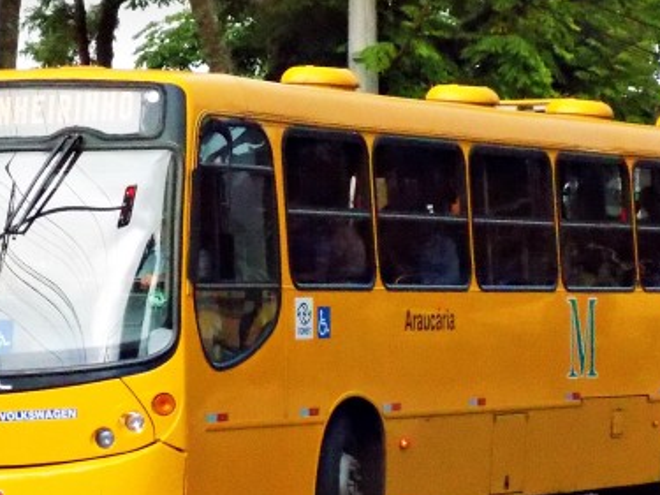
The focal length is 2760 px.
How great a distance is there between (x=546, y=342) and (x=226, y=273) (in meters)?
4.59

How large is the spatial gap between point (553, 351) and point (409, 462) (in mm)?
2476

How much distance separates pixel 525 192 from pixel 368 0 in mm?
6786

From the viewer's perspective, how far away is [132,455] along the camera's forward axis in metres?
15.7

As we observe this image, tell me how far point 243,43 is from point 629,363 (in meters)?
13.3

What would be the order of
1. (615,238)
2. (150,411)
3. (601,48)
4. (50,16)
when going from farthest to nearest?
(50,16)
(601,48)
(615,238)
(150,411)

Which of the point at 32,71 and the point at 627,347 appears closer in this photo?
the point at 32,71

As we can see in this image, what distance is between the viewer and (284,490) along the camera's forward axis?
1676 centimetres

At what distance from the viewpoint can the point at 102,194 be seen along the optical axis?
16.0 m

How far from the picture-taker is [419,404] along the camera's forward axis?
18.5 m

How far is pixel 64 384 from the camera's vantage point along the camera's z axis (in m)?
15.7

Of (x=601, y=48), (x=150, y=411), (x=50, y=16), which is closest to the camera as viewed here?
(x=150, y=411)

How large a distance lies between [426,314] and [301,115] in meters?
2.00

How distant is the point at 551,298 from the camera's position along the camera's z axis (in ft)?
67.0

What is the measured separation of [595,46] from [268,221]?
16374 mm

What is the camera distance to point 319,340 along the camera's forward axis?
17259mm

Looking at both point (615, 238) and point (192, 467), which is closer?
point (192, 467)

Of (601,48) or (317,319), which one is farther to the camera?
(601,48)

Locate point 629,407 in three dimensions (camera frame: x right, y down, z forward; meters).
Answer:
(2.33, 1.25, 21.57)

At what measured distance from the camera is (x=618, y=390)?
2140 cm

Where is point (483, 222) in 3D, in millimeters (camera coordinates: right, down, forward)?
(1080, -174, 19508)

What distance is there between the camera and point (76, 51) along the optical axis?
4238 centimetres

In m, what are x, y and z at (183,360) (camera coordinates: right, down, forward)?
(-0.84, 0.64, 15.79)
